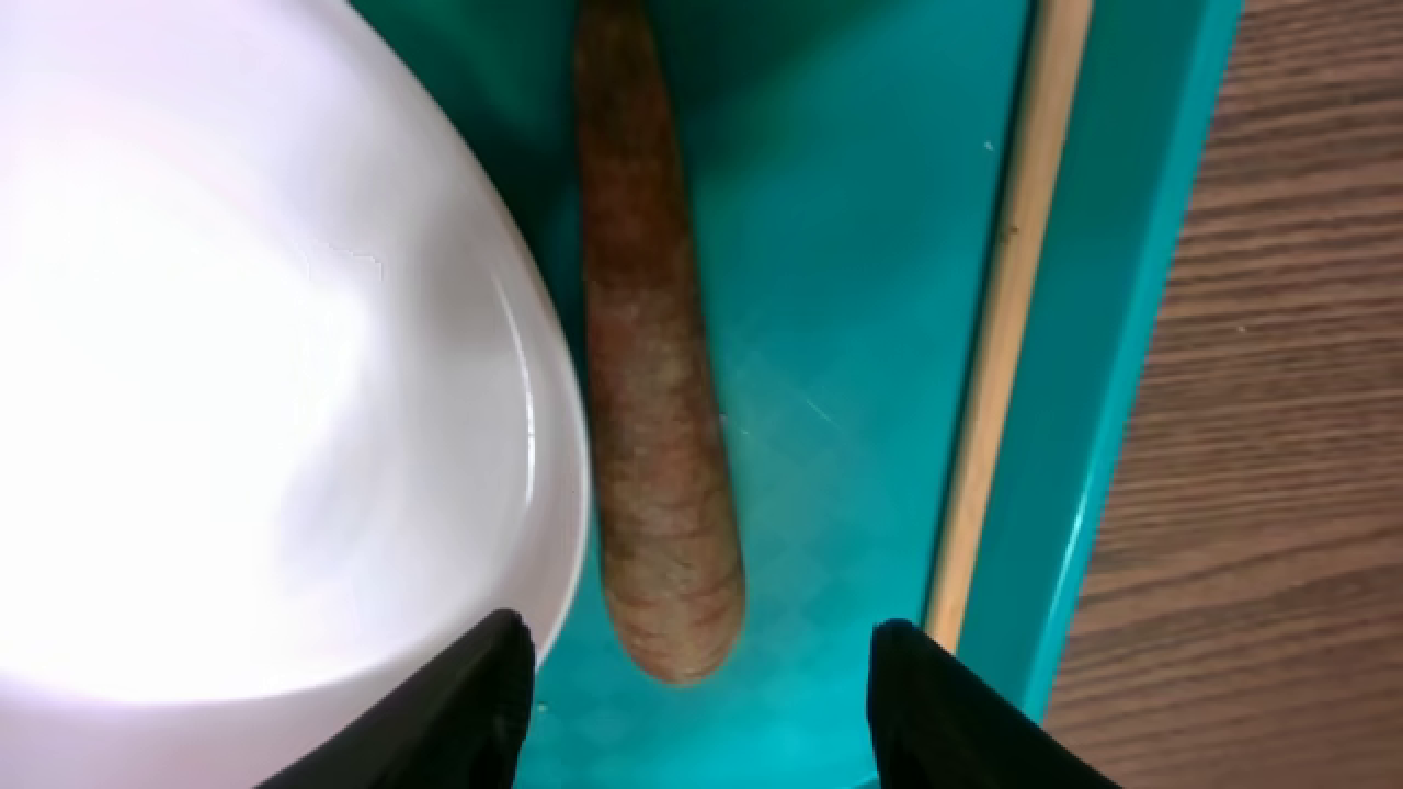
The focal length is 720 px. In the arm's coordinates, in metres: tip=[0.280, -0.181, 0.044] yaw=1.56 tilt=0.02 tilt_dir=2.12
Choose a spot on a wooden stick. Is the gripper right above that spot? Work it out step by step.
Wooden stick: at (991, 406)
Going straight down, the gripper lands at: (696, 534)
Gap right in the picture ≈ 0.055 m
Gap up in the picture ≈ 0.013 m
Picture right, in the arm's axes = (cos(yaw), sin(yaw)) = (cos(1.56), sin(1.56)) = (0.011, 1.000)
Picture up, in the arm's axes = (-sin(yaw), cos(yaw)) = (-1.000, 0.011)
Move = gap right × picture right + gap up × picture up = 0.055 × (0.011, 1.000) + 0.013 × (-1.000, 0.011) = (-0.012, 0.055) m
Goal = tip + move = (0.280, -0.181) + (-0.012, 0.055) = (0.268, -0.126) m
Length of the move = √((-0.012)² + 0.055²) = 0.056 m
Lined up (within 0.02 m)? 0.056 ≥ 0.02, so no
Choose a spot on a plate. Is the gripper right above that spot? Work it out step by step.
Plate: at (294, 470)
Going straight down, the gripper lands at: (696, 534)
Gap right in the picture ≈ -0.077 m
Gap up in the picture ≈ -0.001 m
Picture right, in the arm's axes = (cos(yaw), sin(yaw)) = (cos(1.56), sin(1.56)) = (0.011, 1.000)
Picture up, in the arm's axes = (-sin(yaw), cos(yaw)) = (-1.000, 0.011)
Move = gap right × picture right + gap up × picture up = -0.077 × (0.011, 1.000) + (-0.001) × (-1.000, 0.011) = (0.000, -0.077) m
Goal = tip + move = (0.280, -0.181) + (0.000, -0.077) = (0.280, -0.258) m
Length of the move = √(0.000² + (-0.077)²) = 0.077 m
Lined up (within 0.02 m)? 0.077 ≥ 0.02, so no
